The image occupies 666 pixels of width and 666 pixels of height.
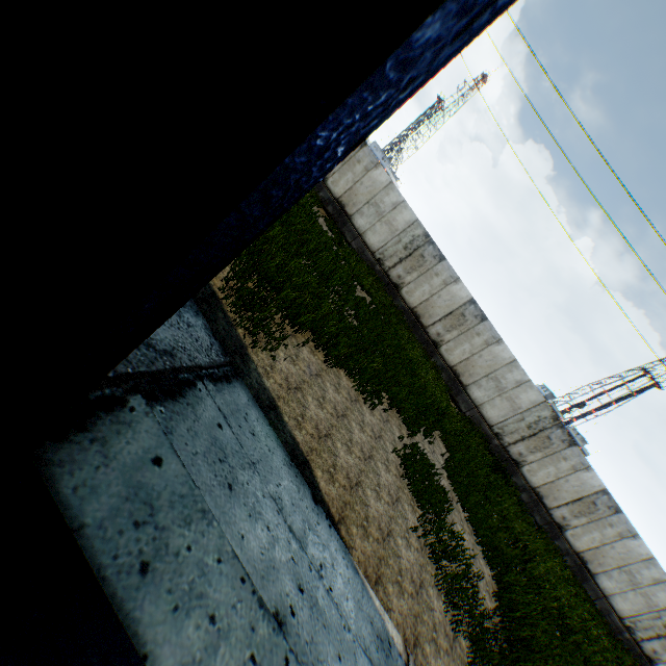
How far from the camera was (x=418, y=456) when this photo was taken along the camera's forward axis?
30.1ft

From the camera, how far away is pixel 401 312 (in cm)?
1722

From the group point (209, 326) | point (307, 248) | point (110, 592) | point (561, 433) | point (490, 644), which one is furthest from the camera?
point (561, 433)

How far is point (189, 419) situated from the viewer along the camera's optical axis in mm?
3162

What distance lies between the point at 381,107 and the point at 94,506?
103 inches

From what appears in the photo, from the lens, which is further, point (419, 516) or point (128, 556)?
point (419, 516)

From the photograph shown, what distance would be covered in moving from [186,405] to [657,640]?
25.5 m

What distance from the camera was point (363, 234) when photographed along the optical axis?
1816cm

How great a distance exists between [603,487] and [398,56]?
21442 millimetres

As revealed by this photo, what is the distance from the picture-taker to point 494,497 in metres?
12.4

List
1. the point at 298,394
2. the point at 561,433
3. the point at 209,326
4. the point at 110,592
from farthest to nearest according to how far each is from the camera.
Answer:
1. the point at 561,433
2. the point at 298,394
3. the point at 209,326
4. the point at 110,592

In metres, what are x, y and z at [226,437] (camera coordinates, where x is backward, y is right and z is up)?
(-3.57, -1.14, -1.12)

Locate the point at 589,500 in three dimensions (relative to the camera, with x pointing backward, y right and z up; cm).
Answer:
(-1622, 1249, -813)

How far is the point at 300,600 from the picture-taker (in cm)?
304

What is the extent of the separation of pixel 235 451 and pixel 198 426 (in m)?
0.57

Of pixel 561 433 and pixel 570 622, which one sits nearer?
pixel 570 622

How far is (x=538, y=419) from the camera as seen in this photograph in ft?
54.1

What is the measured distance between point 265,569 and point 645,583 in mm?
22527

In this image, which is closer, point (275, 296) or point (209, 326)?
point (209, 326)

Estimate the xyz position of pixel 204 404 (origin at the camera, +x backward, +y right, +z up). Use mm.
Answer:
(-3572, -1379, -765)

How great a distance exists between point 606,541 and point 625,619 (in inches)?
161

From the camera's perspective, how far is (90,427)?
2.31 meters

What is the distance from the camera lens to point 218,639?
2221 millimetres
